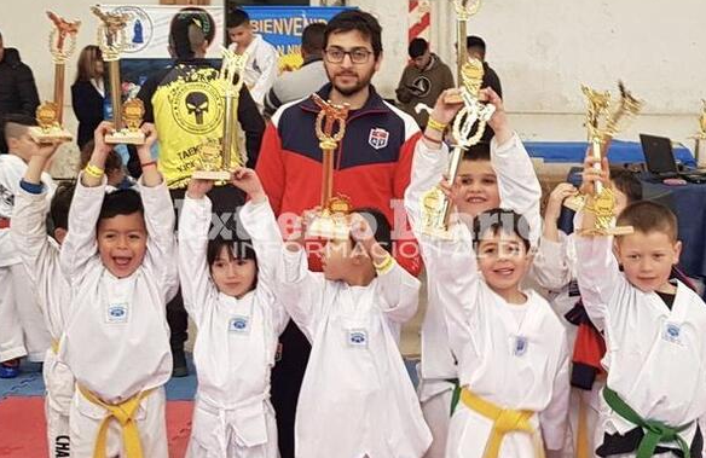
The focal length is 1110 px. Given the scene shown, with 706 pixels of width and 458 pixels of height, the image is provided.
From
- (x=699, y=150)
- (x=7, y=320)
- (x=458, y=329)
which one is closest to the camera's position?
(x=458, y=329)

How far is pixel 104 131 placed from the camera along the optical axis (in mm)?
3126

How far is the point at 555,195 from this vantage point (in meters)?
3.32

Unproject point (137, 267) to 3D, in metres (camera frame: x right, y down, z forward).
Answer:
(-0.66, 0.12, 3.39)

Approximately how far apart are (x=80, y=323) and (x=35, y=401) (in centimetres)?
230

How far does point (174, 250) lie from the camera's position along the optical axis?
11.1ft

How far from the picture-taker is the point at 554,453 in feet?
11.3

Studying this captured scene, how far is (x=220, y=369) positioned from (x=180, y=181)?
173cm

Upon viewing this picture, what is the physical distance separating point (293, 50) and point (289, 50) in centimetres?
12

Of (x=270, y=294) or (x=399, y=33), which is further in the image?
(x=399, y=33)

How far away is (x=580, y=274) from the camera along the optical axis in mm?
3111

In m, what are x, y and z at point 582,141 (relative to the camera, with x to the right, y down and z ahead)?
(2.35, -0.89, 11.40)

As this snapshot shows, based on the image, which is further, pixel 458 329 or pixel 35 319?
pixel 35 319

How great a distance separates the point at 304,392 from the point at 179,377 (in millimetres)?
2675

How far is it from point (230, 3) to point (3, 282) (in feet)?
22.7

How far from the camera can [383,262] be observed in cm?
301

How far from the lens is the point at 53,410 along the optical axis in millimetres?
3557

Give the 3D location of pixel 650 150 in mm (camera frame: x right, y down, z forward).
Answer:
(1998, -527, 7442)

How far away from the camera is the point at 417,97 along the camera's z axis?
30.9 ft

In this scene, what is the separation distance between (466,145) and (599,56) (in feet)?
30.2

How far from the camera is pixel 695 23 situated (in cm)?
1146

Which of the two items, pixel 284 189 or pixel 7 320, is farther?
pixel 7 320

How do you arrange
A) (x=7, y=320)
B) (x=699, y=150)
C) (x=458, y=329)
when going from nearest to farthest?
(x=458, y=329)
(x=7, y=320)
(x=699, y=150)
